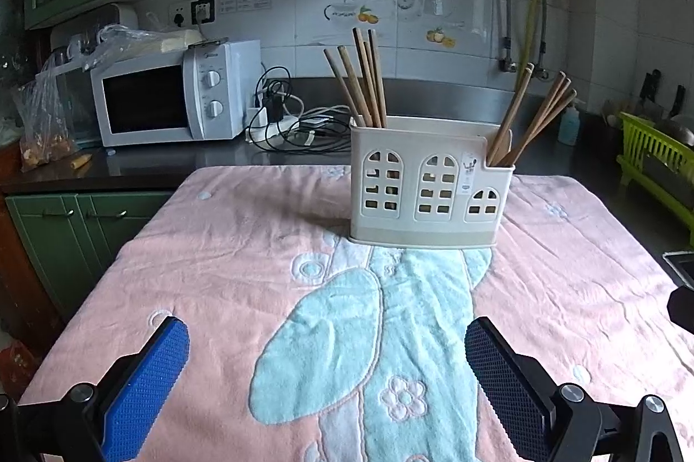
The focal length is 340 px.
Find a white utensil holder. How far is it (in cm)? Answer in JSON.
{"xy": [424, 188], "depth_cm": 36.9}
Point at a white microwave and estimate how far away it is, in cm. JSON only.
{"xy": [195, 93], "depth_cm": 73.7}
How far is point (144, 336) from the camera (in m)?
0.279
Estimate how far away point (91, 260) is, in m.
0.817
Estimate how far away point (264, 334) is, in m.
0.292
